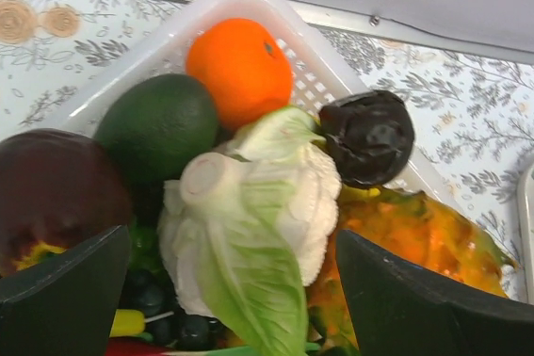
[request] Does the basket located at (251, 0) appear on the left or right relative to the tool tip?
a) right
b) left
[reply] a
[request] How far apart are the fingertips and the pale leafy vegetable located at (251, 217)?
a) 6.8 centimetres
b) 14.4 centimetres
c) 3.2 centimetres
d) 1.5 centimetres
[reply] c
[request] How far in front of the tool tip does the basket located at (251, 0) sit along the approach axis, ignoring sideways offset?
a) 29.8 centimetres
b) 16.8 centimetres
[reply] b
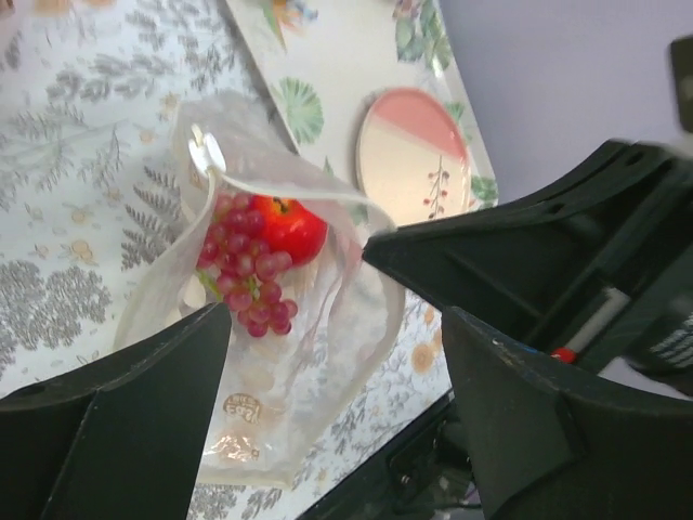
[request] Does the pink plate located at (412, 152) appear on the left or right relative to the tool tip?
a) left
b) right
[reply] b
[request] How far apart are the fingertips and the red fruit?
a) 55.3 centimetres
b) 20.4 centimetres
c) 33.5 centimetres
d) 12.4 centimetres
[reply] b
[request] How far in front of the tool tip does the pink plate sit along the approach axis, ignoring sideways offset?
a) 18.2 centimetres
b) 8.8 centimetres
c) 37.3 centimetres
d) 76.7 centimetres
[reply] c
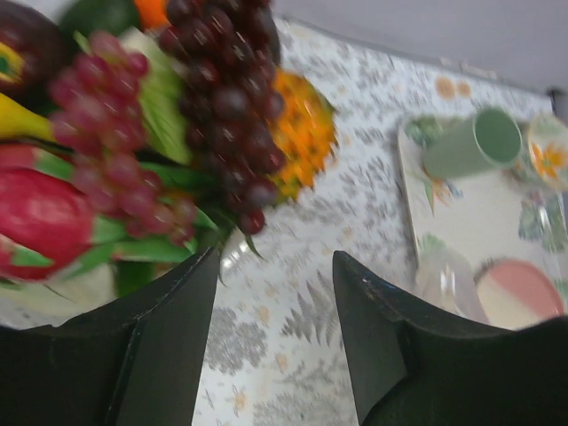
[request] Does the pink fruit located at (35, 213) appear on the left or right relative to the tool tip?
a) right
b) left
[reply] b
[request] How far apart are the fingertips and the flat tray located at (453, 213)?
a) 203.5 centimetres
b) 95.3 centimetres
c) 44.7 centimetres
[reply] c
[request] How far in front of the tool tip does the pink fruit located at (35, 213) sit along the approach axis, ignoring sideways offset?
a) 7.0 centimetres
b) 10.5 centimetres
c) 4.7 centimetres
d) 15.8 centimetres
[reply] c
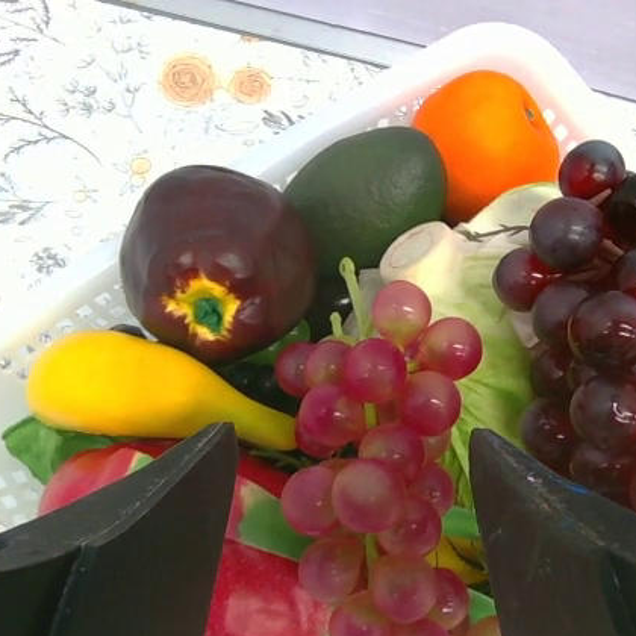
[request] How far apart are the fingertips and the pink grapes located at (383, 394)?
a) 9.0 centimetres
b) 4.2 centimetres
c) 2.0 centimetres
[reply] c
